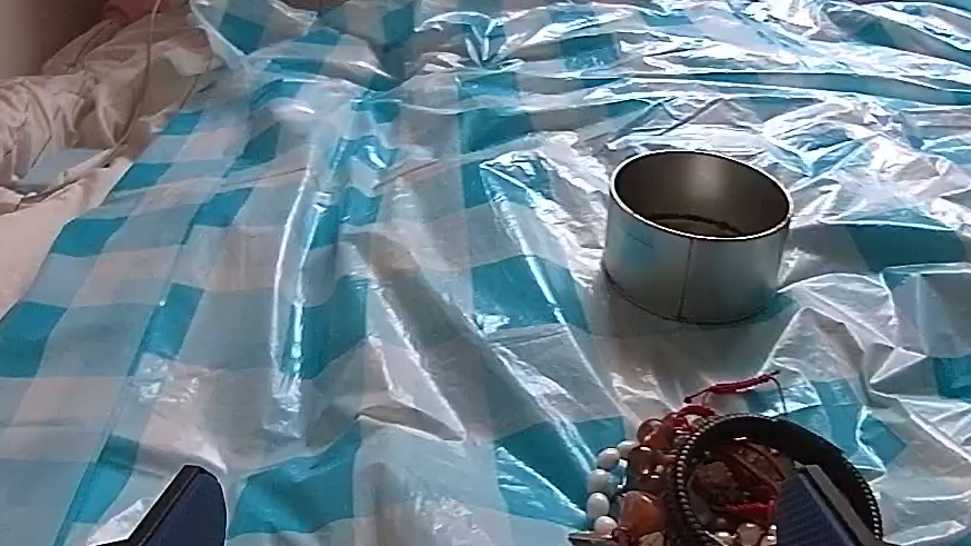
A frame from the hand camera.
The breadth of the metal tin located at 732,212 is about 90 millimeters.
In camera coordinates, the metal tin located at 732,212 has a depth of 384 millimeters.
